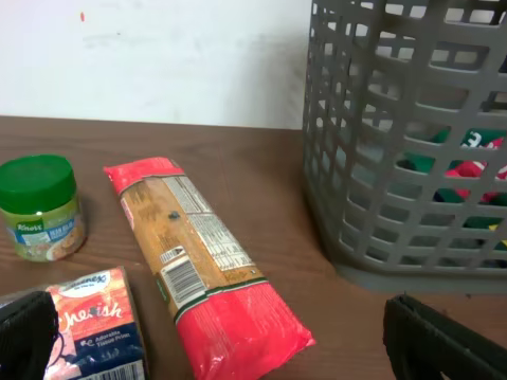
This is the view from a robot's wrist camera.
Turn the picture a quarter turn clockwise: would the red pasta packet at (242, 331) be above or below the jar?
a) above
b) below
Answer:
b)
Does a push to the right in the image carry the long multicoloured tissue pack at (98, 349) toward or away from the red pasta packet at (242, 331)?
a) toward
b) away from
Answer:
a)
Sorting the image centre and the jar by x descending, which comes first, the object or the centre?
a) the object
b) the centre
Answer:
b)
If the gripper pulled the long multicoloured tissue pack sideways toward itself, which way would the long multicoloured tissue pack slide, left or right, from the camera's view?
a) left
b) right
Answer:
b)
